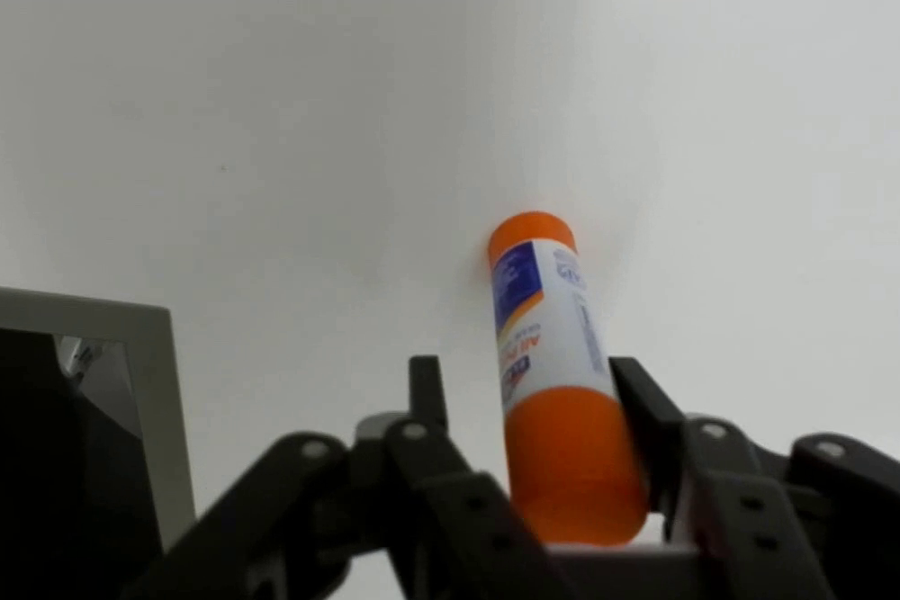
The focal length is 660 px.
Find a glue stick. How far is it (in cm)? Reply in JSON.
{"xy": [561, 361], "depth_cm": 15.2}
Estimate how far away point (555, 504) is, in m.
0.129
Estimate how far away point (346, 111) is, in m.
0.187
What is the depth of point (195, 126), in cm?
19.2
